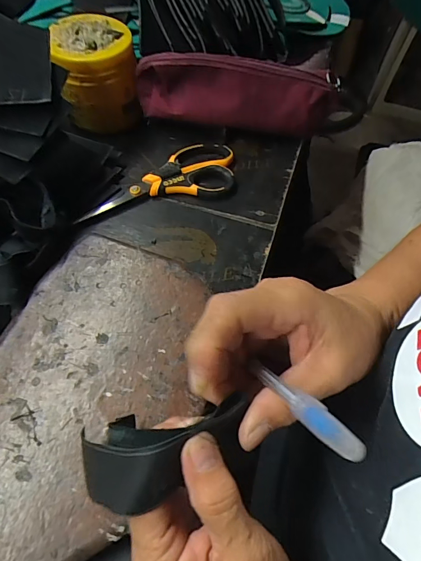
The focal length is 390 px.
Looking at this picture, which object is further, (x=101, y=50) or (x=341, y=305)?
(x=101, y=50)

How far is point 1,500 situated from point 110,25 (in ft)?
1.54

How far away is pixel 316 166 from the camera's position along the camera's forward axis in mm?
1507

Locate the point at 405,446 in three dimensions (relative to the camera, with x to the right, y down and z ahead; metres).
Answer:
(0.097, 0.083, 0.192)

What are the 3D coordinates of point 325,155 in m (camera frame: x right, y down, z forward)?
(0.450, -0.487, 1.509)

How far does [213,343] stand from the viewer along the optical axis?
18.3 centimetres

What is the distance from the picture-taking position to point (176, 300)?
0.33 m

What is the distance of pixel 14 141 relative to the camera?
33.7 centimetres

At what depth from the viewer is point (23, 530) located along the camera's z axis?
0.781 feet

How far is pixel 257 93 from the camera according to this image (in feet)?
1.40

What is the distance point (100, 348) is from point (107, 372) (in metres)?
0.02

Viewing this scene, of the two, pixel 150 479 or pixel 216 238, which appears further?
pixel 216 238

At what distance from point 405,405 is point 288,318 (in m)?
0.08

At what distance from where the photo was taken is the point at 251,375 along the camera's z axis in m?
0.23

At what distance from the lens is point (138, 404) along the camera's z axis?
0.924 feet

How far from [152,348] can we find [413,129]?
1.76 metres

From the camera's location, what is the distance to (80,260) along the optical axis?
352 millimetres

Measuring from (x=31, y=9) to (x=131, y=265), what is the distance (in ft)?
1.79

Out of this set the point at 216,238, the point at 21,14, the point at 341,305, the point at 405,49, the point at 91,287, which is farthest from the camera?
the point at 405,49

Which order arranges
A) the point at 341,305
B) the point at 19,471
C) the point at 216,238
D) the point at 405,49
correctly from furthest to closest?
the point at 405,49, the point at 216,238, the point at 19,471, the point at 341,305

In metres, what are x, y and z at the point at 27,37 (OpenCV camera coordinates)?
(-0.165, -0.219, 0.348)

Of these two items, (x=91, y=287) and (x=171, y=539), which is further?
(x=91, y=287)

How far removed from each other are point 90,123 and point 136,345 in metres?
0.30
